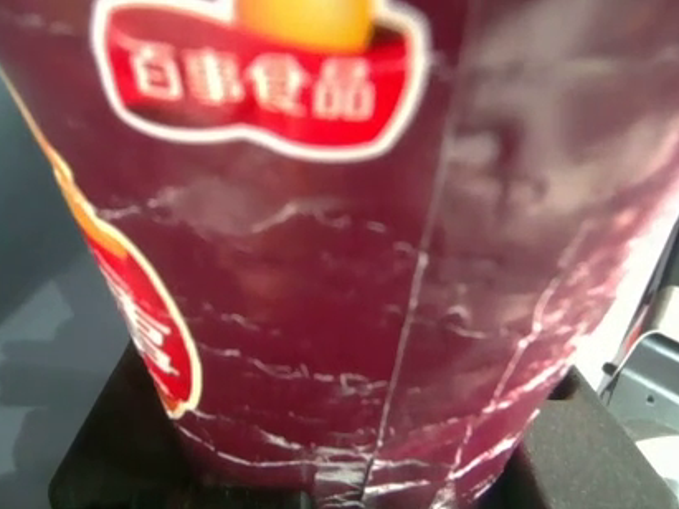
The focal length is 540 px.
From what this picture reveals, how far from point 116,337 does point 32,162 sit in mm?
91

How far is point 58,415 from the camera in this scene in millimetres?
169

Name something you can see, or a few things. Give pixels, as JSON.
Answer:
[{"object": "can", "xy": [336, 238]}]

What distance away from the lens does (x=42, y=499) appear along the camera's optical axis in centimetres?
15.5

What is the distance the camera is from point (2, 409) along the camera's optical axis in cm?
16.5

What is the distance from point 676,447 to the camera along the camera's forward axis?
15.09 inches

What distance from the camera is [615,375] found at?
16.68 inches

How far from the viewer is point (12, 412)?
0.17m

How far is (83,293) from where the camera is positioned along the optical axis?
0.19 m

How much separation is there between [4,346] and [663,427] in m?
0.42

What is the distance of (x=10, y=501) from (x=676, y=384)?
0.43m

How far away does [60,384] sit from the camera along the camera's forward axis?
0.573 feet

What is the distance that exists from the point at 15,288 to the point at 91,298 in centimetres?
2.7

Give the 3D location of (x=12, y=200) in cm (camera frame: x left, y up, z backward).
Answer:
(13.2, 2.2, -20.5)

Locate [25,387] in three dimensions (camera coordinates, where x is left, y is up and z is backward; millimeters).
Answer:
(106, -45, -170)
